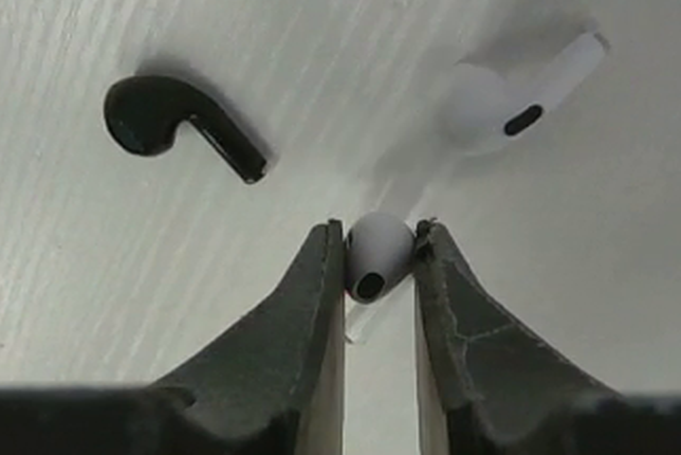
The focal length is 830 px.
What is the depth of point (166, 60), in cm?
15.6
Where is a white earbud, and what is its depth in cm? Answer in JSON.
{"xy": [485, 113], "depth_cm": 14.9}
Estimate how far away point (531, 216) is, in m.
0.17
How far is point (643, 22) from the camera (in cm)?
14.6
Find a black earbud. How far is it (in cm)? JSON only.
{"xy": [146, 106], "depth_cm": 15.0}
